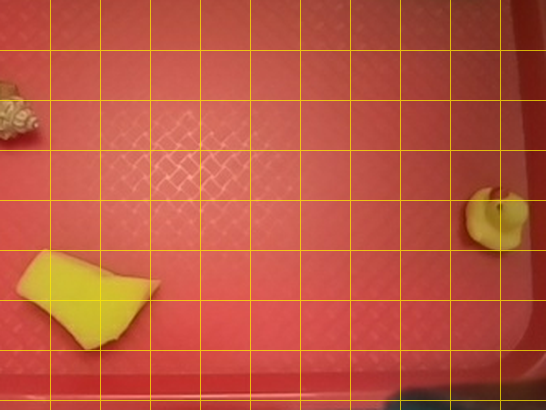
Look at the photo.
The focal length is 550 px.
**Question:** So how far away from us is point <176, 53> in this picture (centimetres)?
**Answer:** 30.0

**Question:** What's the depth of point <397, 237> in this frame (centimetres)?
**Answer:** 30.3

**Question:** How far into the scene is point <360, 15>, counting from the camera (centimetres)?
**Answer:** 32.3

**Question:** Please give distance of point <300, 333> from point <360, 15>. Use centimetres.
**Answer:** 17.8

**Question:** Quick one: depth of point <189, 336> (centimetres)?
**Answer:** 27.3

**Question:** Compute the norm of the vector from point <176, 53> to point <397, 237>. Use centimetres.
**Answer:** 15.4

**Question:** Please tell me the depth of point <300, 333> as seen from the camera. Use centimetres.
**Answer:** 28.4

